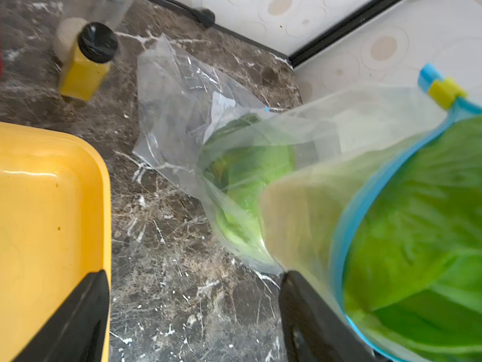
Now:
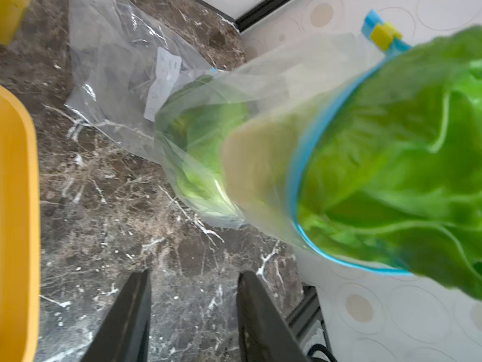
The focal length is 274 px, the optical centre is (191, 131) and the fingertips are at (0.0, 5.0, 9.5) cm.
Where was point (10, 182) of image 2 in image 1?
[87, 223]
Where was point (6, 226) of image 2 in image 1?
[82, 262]
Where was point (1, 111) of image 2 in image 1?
[83, 161]
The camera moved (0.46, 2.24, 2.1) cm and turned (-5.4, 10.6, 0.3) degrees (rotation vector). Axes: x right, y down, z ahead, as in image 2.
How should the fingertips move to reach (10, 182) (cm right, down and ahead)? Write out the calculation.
Match in image 1: (87, 223)
Lens distortion: small, but non-square pixels can throw off triangulation
Depth ≈ 26.6 cm
Right of the camera ≈ -17.6 cm
Down from the camera ≈ 4.7 cm
From the fingertips = (right, down, depth) - fingertips = (-17.6, 4.7, 26.6) - (0.0, 5.0, 9.5) = (-17.6, -0.3, 17.1) cm
If I closed now, would that point be between the fingertips? no
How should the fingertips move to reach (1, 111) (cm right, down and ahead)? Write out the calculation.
Match in image 1: (83, 161)
Lens distortion: small, but non-square pixels can throw off triangulation
Depth ≈ 25.6 cm
Right of the camera ≈ -17.8 cm
Down from the camera ≈ -1.7 cm
From the fingertips = (right, down, depth) - fingertips = (-17.8, -1.7, 25.6) - (0.0, 5.0, 9.5) = (-17.8, -6.7, 16.1) cm
If I closed now, would that point be between the fingertips? no
